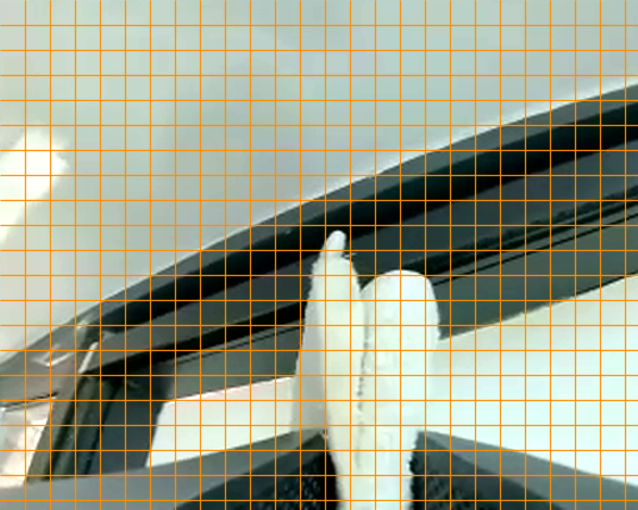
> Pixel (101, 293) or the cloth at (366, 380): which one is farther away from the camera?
It would be pixel (101, 293).
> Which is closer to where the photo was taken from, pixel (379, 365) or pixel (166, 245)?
That would be pixel (379, 365).
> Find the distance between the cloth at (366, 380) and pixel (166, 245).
9.6 inches or so.
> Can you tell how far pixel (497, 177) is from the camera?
6.5 inches or so.
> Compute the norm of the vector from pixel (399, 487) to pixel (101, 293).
I get 14.1 inches.
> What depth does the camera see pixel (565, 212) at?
Roughly 5.1 inches.
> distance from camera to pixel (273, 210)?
Around 9.9 inches.
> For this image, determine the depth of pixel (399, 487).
It's about 3.5 inches away.
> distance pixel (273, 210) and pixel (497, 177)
Roughly 6.3 inches.
